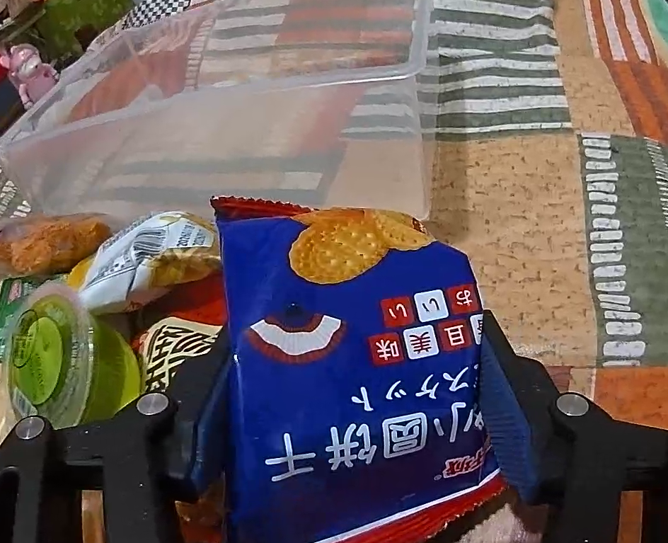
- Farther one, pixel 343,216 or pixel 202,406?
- pixel 343,216
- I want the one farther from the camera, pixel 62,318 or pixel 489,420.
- pixel 62,318
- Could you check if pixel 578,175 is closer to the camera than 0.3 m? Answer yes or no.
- yes
